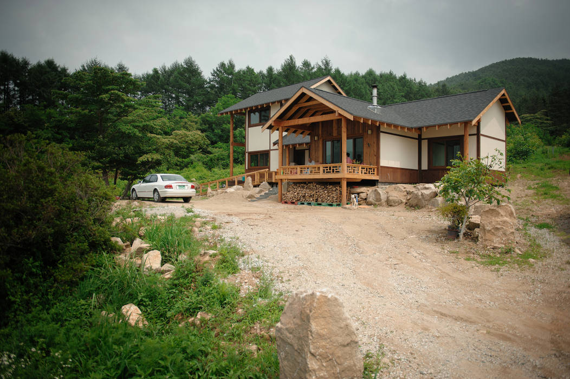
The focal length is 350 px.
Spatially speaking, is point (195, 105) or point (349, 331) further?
point (195, 105)

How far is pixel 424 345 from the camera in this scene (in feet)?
15.0

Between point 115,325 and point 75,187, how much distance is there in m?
3.14

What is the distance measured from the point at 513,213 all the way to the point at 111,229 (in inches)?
395

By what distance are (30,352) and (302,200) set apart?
1508 centimetres

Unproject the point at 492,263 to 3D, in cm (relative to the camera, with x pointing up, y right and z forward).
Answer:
(-165, 463, 774)

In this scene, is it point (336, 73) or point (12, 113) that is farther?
point (336, 73)

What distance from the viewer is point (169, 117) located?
47.9 m

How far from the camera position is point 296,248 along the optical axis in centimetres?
847

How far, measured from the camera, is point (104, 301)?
5.82 meters

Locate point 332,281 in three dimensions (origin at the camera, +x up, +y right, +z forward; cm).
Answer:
(-177, 92, 663)

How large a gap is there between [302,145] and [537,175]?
13897mm

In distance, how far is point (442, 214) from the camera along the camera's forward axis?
1000 centimetres

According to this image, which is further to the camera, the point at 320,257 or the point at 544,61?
the point at 544,61

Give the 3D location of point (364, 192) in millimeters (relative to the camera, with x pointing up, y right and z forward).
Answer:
(-151, 4055, 17594)

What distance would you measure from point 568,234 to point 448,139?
10964 millimetres

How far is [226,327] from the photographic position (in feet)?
16.7

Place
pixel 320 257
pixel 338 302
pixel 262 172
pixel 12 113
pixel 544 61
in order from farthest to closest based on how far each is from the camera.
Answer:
1. pixel 544 61
2. pixel 262 172
3. pixel 12 113
4. pixel 320 257
5. pixel 338 302

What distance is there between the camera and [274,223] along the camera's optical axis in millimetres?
11203

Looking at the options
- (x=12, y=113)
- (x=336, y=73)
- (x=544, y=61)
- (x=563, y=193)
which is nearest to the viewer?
(x=563, y=193)

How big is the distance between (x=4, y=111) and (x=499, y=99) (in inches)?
1276

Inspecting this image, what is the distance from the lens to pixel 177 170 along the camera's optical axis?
35.4 metres

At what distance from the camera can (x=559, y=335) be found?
474cm
